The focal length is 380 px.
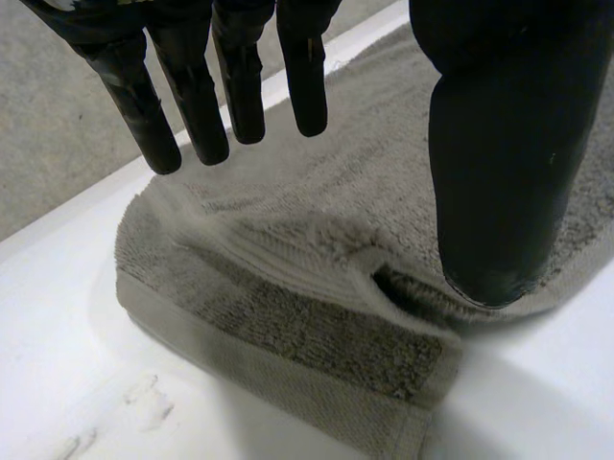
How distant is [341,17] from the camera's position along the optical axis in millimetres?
790

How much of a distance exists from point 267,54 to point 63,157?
1.354 feet

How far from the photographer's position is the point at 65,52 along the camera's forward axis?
578mm

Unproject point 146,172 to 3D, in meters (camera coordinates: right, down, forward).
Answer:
(-0.252, -0.096, 0.586)

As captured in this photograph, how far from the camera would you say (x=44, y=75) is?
0.573 meters

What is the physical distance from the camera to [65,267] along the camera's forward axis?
409mm

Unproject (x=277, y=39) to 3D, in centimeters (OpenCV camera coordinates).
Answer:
(-5.9, -38.2, 73.9)

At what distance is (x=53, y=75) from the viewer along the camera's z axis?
57.8 cm

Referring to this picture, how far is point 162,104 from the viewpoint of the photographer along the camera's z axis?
2.202ft

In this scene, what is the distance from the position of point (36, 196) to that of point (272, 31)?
51.7 centimetres

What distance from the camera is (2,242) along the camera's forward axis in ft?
1.964

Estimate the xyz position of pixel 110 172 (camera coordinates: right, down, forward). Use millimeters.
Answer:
(-346, -108, 657)

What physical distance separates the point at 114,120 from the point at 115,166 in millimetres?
78

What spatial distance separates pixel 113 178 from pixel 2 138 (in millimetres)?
161

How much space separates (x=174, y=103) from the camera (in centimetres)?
67.8

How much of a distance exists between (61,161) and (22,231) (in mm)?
128

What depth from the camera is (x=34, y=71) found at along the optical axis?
56.5 centimetres
